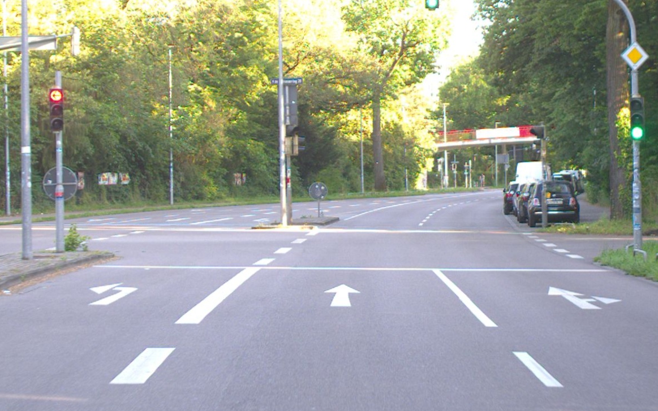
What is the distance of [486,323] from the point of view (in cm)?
2095

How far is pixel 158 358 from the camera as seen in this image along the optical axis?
16613 millimetres

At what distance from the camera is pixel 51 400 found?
13.5 meters

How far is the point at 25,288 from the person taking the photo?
26.5 m

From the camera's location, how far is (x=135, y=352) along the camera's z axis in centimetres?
1721
